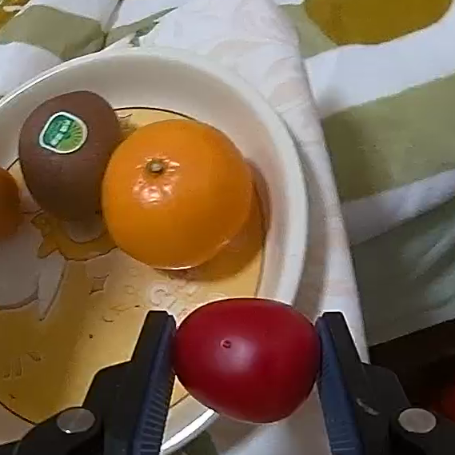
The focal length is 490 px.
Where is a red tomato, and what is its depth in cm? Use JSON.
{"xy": [246, 357], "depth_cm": 10.5}
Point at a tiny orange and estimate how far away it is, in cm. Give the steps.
Location: (175, 183)
Opposite edges: (101, 193), (253, 193)
Apparent size = 253 - 101 = 152 px
Actual size ≈ 5.7 cm
Depth = focal length · actual size / apparent size = 490 · 5.7 / 152 = 18.4 cm
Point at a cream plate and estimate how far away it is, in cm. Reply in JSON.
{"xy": [135, 78], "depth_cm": 24.0}
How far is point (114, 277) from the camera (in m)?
0.21
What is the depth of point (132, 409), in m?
0.08
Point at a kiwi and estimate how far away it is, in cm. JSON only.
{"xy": [69, 137], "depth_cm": 20.0}
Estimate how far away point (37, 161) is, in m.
0.20
